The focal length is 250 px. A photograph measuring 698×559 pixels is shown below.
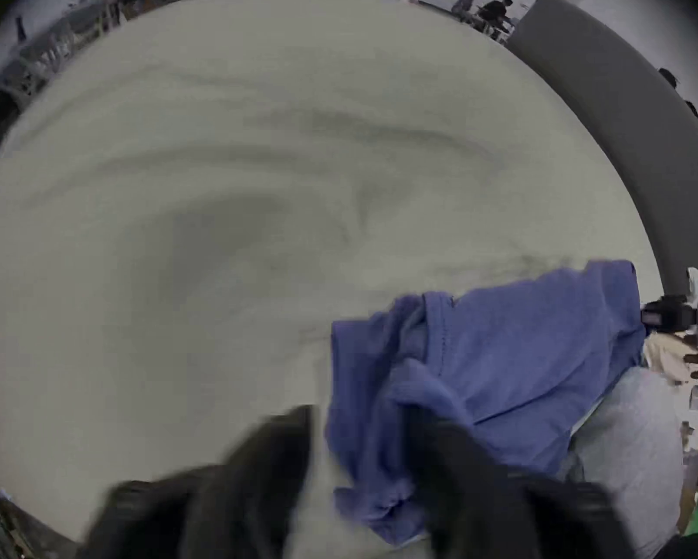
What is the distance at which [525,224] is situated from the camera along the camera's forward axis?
0.226 m

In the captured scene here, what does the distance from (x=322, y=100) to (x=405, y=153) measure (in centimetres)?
10.0

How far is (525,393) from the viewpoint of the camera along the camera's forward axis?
0.141 meters

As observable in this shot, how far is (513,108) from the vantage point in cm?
31.9

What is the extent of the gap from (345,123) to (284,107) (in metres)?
0.060

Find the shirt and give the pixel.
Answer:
(523, 347)

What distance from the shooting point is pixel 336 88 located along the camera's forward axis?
0.222 meters

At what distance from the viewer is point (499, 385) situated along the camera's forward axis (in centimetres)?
14.3

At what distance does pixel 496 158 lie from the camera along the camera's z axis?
0.245 metres

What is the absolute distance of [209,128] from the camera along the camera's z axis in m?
0.175

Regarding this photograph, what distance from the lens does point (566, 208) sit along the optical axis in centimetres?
25.6

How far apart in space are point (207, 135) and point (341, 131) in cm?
12.1

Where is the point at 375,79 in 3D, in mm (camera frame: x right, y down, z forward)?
(31, -250, 245)

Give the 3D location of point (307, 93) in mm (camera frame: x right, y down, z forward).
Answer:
(-43, -194, 210)

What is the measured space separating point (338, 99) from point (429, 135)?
10.1cm

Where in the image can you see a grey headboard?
[641, 134]
